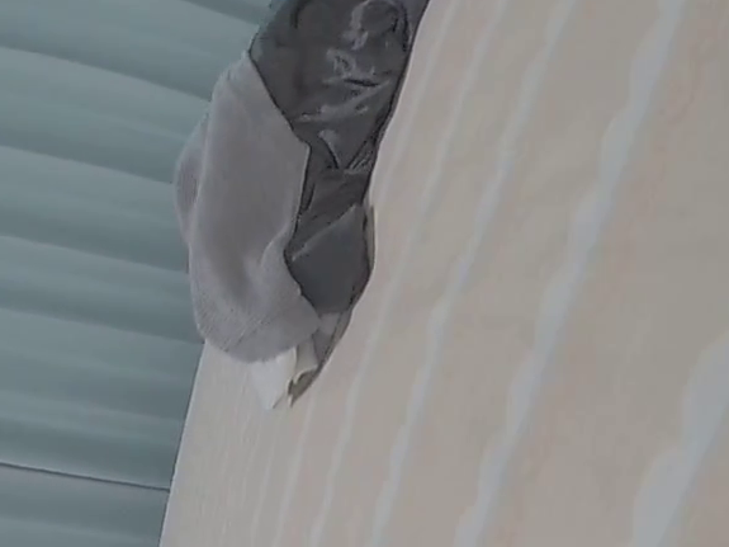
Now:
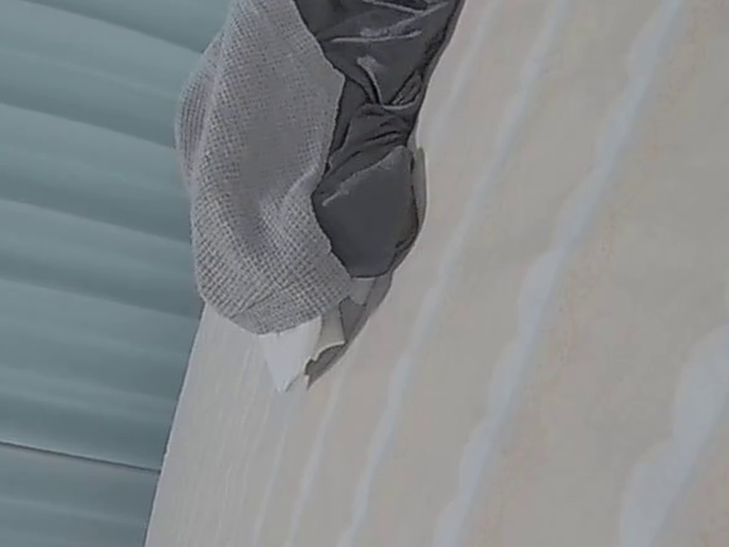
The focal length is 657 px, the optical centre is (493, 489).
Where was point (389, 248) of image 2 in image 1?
[348, 290]
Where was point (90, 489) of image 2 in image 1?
[104, 510]
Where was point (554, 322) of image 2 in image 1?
[448, 350]
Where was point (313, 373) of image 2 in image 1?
[294, 394]
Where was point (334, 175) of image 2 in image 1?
[301, 233]
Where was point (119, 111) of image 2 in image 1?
[121, 152]
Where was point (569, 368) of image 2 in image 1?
[455, 383]
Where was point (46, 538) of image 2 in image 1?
out of view
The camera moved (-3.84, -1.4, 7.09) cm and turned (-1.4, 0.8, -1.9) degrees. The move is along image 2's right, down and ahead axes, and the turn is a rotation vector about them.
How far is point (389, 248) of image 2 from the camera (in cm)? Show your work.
In image 1: (348, 290)
Lens distortion: too large to triangulate
Depth ≈ 30.2 cm
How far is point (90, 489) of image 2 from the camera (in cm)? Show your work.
In image 1: (104, 510)
Lens distortion: too large to triangulate
Depth ≈ 155.6 cm
